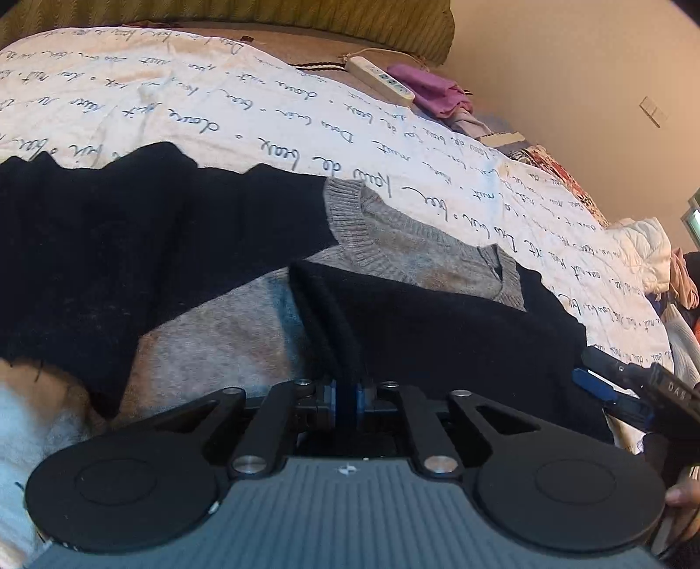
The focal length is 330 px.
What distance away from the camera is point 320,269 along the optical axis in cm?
16.3

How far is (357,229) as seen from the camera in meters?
0.215

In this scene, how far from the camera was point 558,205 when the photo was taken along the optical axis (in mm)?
519

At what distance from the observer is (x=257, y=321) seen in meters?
0.147

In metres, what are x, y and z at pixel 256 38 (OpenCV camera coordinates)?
(-0.206, -0.595, 0.566)

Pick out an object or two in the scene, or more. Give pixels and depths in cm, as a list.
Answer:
- navy sleeve cuff (326, 315): 14.6 cm
- purple cloth (433, 94): 65.7 cm
- sweater (245, 333): 14.1 cm
- white power strip (381, 81): 57.7 cm

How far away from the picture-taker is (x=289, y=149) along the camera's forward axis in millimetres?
242

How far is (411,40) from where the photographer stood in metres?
1.153

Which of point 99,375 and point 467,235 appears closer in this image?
point 99,375

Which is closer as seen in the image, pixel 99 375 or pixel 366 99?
pixel 99 375

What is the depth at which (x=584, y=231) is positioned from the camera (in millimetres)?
471

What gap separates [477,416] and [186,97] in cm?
31.1

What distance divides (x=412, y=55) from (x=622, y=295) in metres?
1.465

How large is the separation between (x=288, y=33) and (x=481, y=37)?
1.384 m

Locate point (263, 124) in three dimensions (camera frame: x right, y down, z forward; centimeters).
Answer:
(-7.0, -14.6, 24.8)

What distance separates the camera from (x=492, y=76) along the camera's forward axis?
4.725 feet

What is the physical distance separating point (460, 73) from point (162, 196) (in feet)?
6.691
